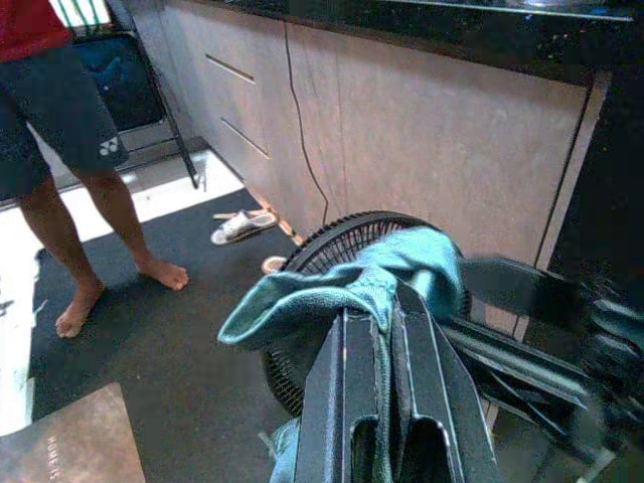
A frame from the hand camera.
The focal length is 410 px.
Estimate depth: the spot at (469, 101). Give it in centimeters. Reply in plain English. The spot at (469, 101) has a depth from the camera of 56.4 centimeters.
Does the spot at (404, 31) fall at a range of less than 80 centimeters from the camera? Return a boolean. True
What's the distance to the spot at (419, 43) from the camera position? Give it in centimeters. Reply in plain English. Looking through the camera, the spot at (419, 43) is about 61.0 centimeters away.
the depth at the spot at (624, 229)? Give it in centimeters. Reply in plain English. From the viewpoint of this photo, the spot at (624, 229) is 41.4 centimeters away.
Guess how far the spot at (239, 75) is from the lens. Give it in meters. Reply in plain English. Measured from the camera, the spot at (239, 75) is 1.249 meters away.
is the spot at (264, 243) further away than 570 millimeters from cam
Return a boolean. True
